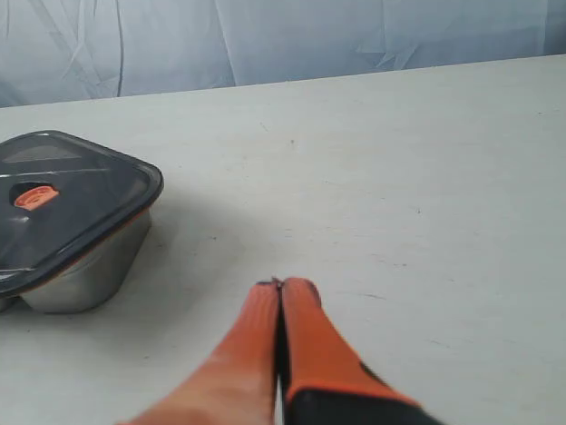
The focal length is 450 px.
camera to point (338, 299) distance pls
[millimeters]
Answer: 331 mm
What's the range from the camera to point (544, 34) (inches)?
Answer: 24.7 in
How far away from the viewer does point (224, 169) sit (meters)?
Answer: 0.491 m
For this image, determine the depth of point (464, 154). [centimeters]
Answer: 44.6 cm
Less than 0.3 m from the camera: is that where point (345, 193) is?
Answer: no
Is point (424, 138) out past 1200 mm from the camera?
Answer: no
